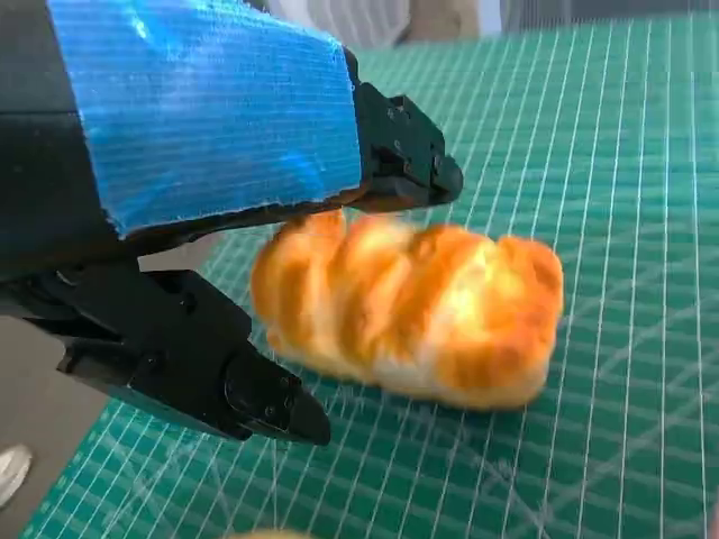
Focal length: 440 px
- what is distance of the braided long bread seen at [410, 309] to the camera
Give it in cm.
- 13.2 centimetres.
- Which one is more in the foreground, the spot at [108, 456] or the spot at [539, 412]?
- The spot at [539, 412].
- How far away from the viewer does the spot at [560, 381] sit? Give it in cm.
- 15.0 centimetres.
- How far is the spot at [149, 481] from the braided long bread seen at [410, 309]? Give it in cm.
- 12.8 centimetres.
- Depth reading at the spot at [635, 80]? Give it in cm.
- 23.1 centimetres.
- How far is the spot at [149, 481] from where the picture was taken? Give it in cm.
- 17.3 centimetres.
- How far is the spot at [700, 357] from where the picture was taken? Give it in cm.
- 14.1 centimetres.
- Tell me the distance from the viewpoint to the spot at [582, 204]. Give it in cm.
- 19.2 centimetres.
